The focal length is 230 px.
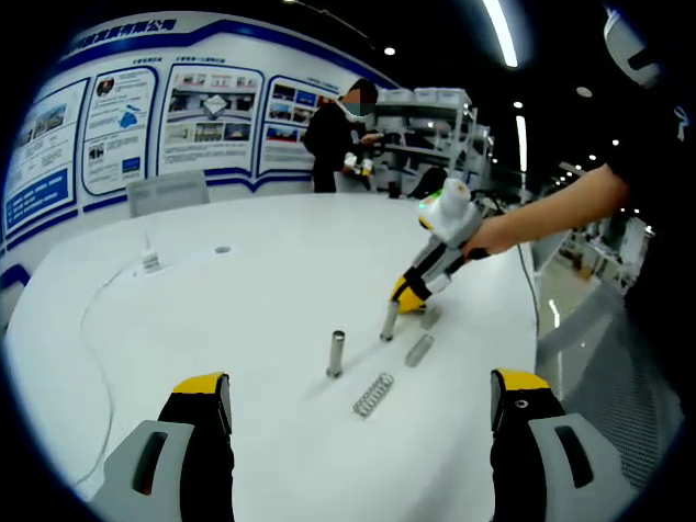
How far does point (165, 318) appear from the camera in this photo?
0.801 feet

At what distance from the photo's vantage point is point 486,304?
390 mm

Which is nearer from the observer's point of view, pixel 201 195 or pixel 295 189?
pixel 201 195

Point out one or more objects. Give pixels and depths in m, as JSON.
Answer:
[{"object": "pins", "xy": [337, 355], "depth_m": 0.208}, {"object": "table", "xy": [316, 261], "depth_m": 0.474}]

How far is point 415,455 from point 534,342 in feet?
0.975

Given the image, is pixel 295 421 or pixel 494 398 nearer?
pixel 494 398

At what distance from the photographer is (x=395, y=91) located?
2239 millimetres

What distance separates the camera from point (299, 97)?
6.616 feet

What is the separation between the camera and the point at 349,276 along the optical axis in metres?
0.430

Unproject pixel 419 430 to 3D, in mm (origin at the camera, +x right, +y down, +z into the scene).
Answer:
(66, 158, 167)

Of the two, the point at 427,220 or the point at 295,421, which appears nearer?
the point at 295,421

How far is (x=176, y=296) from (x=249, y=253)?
200 mm

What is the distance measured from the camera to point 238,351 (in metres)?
0.231

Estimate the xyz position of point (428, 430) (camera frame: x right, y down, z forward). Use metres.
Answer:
(0.075, 0.159, 0.166)

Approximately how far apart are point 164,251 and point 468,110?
2877mm

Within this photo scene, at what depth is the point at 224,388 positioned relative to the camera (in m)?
0.088

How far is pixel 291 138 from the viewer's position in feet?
7.254

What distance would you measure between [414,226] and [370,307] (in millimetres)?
619
